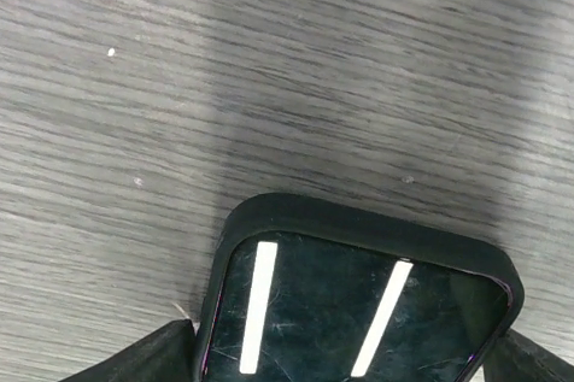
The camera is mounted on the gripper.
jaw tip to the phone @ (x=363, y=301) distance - 2.9 cm
